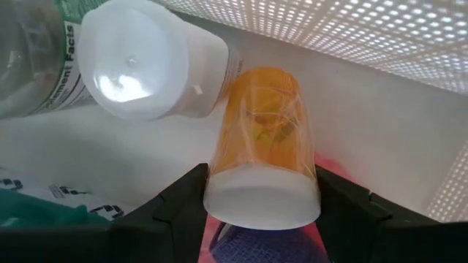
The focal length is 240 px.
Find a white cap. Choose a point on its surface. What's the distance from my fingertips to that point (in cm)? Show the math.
Where the fingertips would meet: at (261, 172), depth ≈ 10.9 cm
White cap: at (132, 44), depth ≈ 7.2 cm
Ahead = object depth - fingertip depth = 7.2 - 10.9 = -3.7 cm
Right of the fingertips ≈ -4.2 cm
Down from the fingertips ≈ -4.5 cm
Total distance = sqrt(ahead^2 + right^2 + down^2) = sqrt((-3.7)^2 + (-4.2)^2 + (-4.5)^2) = 7.2 cm
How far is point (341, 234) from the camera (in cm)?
7.6
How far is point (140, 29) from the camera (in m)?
0.070
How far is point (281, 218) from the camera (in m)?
0.090
